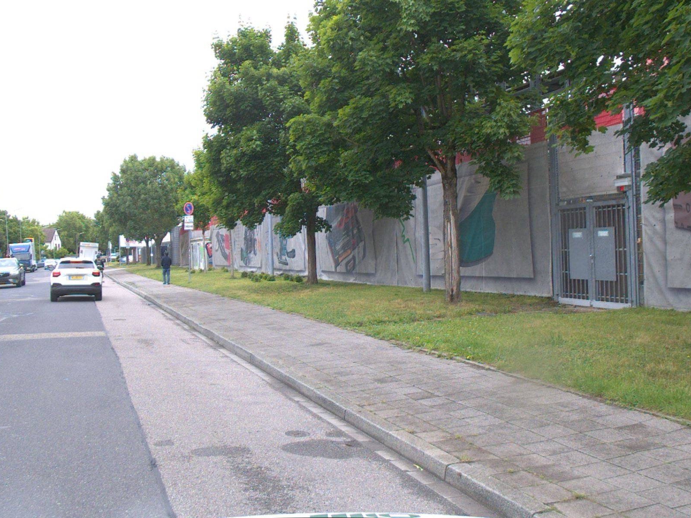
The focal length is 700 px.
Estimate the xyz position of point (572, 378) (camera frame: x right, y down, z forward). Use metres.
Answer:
(2.38, 1.20, 7.41)

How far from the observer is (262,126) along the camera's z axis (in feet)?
72.1

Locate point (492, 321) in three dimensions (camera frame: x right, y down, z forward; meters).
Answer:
(2.55, 1.03, 12.16)

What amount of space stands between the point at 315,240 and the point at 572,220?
37.1ft

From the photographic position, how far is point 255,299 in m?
20.6

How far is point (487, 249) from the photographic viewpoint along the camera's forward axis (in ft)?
59.1

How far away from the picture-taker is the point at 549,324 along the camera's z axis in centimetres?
1108

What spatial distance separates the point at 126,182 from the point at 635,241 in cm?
5702

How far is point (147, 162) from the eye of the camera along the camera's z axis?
6562 centimetres

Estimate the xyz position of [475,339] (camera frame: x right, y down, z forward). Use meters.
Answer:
(1.84, 1.08, 9.94)

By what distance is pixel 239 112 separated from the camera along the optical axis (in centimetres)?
2237

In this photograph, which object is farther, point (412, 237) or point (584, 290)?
point (412, 237)

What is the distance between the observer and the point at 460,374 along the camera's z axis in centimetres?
815

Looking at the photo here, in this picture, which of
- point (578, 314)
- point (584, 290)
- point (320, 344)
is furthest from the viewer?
point (584, 290)

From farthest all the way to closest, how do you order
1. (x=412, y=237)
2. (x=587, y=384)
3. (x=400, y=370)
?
(x=412, y=237) > (x=400, y=370) > (x=587, y=384)

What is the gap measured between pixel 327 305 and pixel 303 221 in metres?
6.04

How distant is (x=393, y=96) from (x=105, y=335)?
741 cm

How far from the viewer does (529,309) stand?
1464 cm

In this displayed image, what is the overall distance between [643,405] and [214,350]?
7.80 m

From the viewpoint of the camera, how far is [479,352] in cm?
909

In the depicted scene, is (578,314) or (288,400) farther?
(578,314)

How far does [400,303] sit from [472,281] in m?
3.71

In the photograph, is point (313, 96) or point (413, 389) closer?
point (413, 389)
